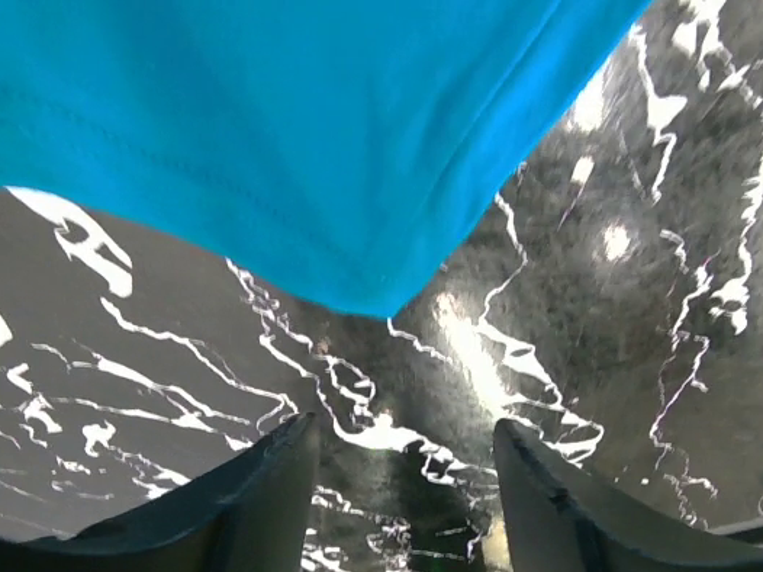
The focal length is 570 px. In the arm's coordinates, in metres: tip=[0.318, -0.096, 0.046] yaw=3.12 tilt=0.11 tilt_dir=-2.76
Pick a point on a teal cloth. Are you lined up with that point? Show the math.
Teal cloth: at (328, 144)
Going straight down, the gripper lands at: (395, 333)
Error right in the image ≈ -0.013 m
Error up in the image ≈ 0.067 m
Image right, in the arm's axes = (cos(yaw), sin(yaw)) = (cos(3.12), sin(3.12)) = (-1.000, 0.022)
Image up, in the arm's axes = (-sin(yaw), cos(yaw)) = (-0.022, -1.000)
Move = error right · image right + error up · image up = -0.013 · (-1.000, 0.022) + 0.067 · (-0.022, -1.000) = (0.012, -0.067) m
Target = tip + move = (0.318, -0.096) + (0.012, -0.067) = (0.330, -0.163) m
Length of the move = √(0.012² + (-0.067)²) = 0.068 m
Lined up (within 0.02 m)? 0.068 ≥ 0.02, so no
